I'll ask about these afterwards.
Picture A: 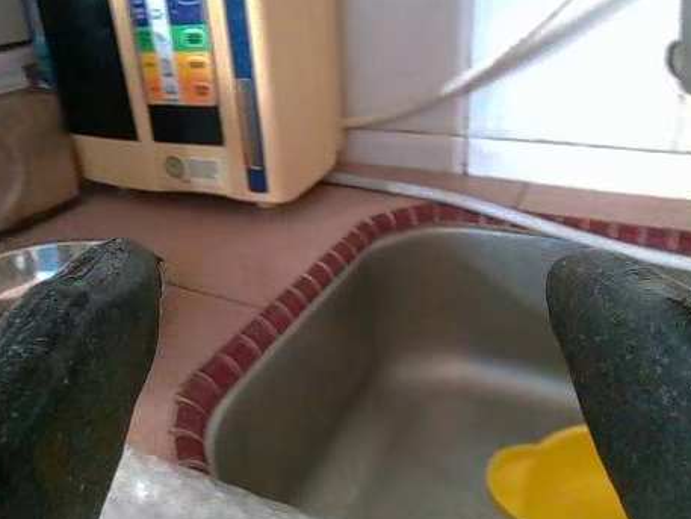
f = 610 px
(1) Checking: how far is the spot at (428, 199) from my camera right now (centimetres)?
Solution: I'd say 52.1 cm.
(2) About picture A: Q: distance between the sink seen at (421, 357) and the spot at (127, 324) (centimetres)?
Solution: Roughly 47.1 cm in a straight line.
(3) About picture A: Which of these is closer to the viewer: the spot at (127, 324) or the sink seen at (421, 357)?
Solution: The spot at (127, 324) is closer.
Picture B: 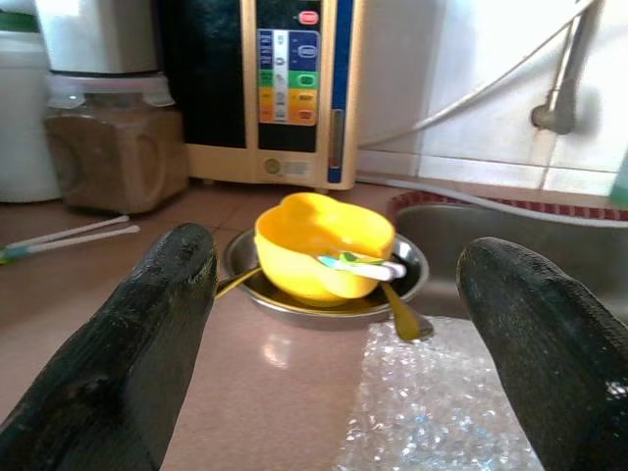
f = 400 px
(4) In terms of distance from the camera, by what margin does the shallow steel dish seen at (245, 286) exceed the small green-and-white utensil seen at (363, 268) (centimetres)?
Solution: Around 5.7 cm, I think.
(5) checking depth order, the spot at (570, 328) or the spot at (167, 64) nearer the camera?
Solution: Looks like the spot at (570, 328).
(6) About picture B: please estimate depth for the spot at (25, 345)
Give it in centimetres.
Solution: 26.1 cm from the camera.
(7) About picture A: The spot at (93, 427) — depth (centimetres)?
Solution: It's about 7.1 cm away.
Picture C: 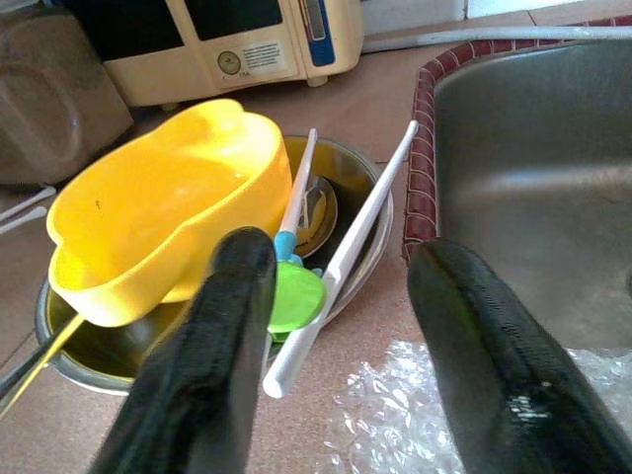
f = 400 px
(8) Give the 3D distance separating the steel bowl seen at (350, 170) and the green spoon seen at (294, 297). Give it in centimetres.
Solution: Roughly 10.5 cm.
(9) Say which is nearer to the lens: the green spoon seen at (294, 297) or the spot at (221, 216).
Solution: Pretty sure it's the green spoon seen at (294, 297).
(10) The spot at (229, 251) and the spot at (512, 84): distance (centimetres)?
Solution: Around 37.2 cm, point to point.
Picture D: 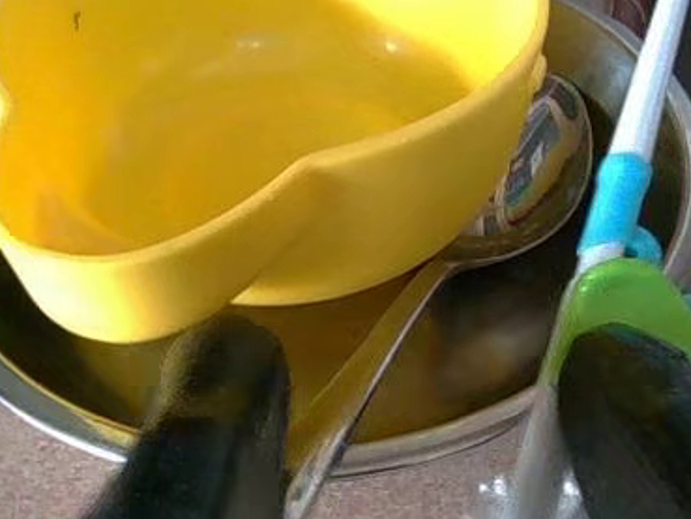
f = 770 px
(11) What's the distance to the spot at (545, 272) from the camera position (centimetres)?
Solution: About 17.4 cm.
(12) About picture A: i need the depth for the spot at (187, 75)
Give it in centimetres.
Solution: 45.0 cm or so.
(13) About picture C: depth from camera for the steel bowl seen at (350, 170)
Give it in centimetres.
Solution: 21.4 cm from the camera.
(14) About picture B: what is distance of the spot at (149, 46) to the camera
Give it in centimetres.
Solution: The depth is 44.4 cm.
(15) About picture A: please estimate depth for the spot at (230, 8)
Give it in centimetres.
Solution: Its depth is about 41.2 cm.
